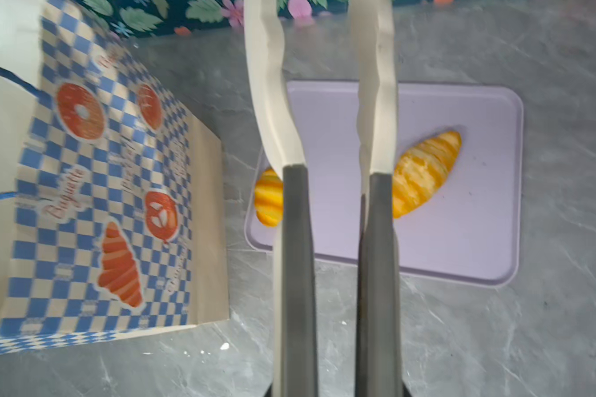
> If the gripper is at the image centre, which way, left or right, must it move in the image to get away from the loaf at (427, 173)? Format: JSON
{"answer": "left"}
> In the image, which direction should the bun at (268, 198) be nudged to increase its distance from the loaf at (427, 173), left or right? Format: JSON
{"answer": "left"}
